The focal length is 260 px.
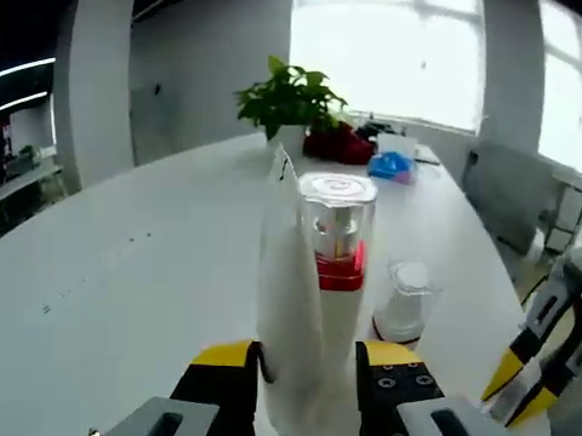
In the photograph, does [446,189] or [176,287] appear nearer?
[176,287]

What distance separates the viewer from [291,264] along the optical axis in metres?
0.089

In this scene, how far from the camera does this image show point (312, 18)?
5.750 ft

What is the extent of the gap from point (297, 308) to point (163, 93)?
10.208 feet

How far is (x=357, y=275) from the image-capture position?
0.118m

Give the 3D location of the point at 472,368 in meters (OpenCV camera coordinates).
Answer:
(0.174, 0.142, 0.168)

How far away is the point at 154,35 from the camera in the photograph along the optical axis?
2.145 meters

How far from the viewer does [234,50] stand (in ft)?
6.754

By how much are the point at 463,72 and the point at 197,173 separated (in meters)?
2.162

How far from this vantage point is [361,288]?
0.121m

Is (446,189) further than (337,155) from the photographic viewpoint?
No

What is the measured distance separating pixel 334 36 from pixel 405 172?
181.4cm

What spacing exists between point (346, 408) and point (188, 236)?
34.5cm

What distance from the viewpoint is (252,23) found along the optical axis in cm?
190.1

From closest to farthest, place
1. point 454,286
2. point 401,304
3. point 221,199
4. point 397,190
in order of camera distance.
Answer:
point 401,304, point 454,286, point 221,199, point 397,190

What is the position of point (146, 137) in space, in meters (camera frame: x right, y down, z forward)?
(-1.773, -1.008, 2.678)

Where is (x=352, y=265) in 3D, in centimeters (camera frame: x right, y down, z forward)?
(2.9, 2.3, 11.9)

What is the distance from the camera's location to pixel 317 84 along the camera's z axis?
0.789 metres

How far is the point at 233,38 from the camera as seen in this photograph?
6.582 ft

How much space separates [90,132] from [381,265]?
8.562 feet

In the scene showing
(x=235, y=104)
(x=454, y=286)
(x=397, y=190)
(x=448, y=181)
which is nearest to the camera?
(x=454, y=286)

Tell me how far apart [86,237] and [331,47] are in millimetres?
2205

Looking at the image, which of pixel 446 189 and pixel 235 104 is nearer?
pixel 446 189
